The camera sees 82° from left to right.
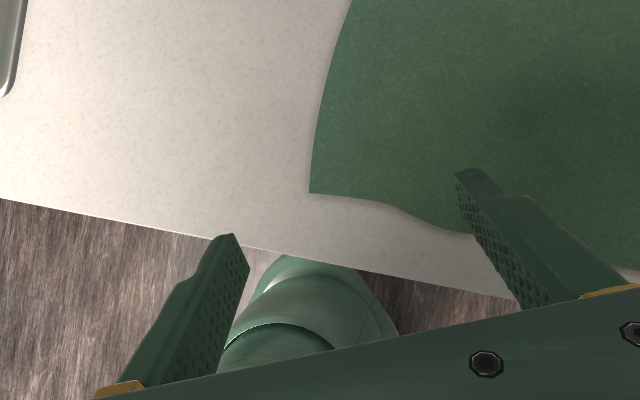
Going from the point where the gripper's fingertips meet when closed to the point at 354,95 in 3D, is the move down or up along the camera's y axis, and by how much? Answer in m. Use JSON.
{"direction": "up", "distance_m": 0.091}

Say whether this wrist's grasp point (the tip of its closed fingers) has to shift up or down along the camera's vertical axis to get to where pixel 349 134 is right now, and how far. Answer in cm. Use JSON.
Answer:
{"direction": "up", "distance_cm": 6.1}

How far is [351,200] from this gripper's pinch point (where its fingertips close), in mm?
138

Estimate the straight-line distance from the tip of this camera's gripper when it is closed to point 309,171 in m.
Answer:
0.148

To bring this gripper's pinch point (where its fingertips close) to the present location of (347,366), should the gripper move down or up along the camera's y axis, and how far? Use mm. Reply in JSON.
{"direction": "down", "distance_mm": 17}

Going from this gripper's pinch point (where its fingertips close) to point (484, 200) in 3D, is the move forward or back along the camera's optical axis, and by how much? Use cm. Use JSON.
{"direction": "back", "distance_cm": 3.6}

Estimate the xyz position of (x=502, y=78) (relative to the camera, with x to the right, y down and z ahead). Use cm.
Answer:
(13.3, -8.8, 26.9)

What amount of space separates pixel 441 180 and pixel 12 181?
0.382m

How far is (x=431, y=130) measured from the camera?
0.907 ft

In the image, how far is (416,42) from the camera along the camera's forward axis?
0.280 meters

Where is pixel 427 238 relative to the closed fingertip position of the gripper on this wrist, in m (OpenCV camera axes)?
(0.071, 0.019, 0.127)

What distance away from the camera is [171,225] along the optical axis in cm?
31.5

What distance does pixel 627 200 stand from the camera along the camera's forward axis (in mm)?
252

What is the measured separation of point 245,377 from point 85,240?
1.556m

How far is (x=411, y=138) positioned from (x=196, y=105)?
18.0cm

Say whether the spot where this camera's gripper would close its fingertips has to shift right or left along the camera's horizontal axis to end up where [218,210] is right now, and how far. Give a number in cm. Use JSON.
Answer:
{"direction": "left", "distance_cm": 9.5}

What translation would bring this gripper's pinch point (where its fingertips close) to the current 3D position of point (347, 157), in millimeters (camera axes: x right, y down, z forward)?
(11, -43, 133)

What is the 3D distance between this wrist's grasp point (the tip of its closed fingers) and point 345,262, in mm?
142

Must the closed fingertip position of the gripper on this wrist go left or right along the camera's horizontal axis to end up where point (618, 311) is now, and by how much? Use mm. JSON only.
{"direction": "right", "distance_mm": 34}

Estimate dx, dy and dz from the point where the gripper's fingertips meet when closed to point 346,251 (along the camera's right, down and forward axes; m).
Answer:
(0.011, 0.030, 0.137)
